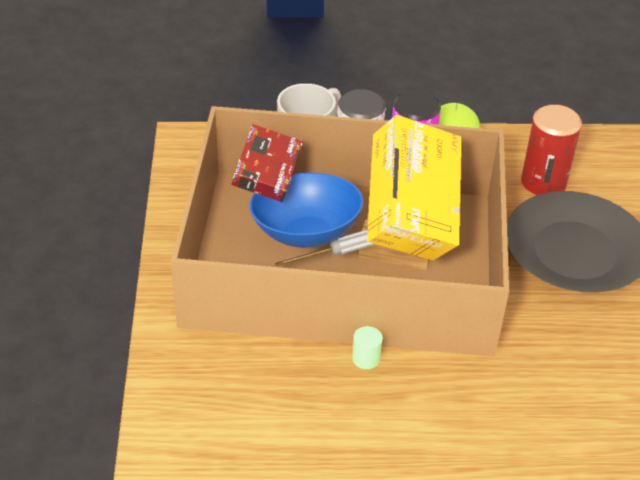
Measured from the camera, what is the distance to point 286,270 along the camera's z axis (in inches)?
52.26

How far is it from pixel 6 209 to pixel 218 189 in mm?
1262

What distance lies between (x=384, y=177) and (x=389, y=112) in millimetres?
1658

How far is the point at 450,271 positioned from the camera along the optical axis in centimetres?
149.6

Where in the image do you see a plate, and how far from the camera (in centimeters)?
(576, 241), 154.2 centimeters

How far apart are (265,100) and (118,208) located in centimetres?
55.4

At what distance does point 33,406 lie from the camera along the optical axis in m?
2.29

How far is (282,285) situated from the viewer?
1.34 metres

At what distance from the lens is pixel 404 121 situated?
1.40 m

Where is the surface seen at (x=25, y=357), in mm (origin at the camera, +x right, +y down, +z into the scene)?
(-624, 249, 2383)

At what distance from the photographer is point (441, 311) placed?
1.35 m

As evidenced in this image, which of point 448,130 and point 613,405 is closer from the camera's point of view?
point 613,405

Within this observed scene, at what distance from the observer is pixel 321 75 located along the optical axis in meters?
3.12

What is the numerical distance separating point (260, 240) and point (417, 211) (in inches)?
10.44

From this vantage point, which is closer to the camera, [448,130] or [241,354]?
[241,354]

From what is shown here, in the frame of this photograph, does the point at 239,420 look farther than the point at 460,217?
No

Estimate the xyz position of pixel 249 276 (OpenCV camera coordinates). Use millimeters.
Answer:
(-84, 43, 1338)

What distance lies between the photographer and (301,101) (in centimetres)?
165.7
